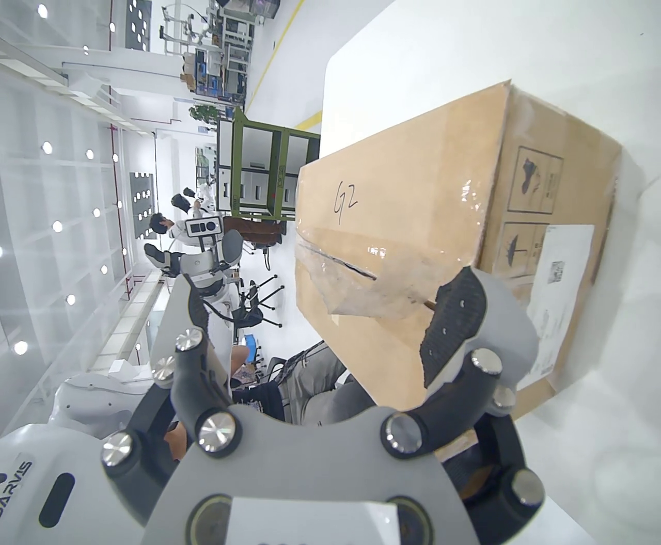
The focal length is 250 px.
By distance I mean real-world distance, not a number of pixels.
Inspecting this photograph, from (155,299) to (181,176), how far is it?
10.229 feet

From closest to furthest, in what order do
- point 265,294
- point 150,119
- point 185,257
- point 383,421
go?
point 383,421 < point 185,257 < point 265,294 < point 150,119

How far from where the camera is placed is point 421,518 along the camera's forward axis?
0.142ft

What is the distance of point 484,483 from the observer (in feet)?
0.199

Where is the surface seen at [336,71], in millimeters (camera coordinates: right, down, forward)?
(27, -493, 618)

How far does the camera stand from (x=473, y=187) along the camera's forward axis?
0.128 meters

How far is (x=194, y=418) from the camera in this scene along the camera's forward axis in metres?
0.062

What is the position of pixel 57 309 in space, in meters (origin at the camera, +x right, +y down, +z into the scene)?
(-4.999, 0.906, 4.199)

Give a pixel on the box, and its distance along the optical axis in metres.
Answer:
(413, 196), 0.171 metres

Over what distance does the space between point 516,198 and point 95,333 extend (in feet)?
24.026

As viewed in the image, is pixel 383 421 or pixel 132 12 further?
pixel 132 12

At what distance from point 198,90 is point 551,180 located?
261.28 inches

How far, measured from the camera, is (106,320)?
5.372 metres

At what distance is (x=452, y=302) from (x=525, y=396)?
190 millimetres

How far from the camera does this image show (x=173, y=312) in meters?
0.094

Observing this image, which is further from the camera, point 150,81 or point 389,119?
point 150,81

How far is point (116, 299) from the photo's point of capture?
5725 mm

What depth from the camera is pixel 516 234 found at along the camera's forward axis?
5.29 inches
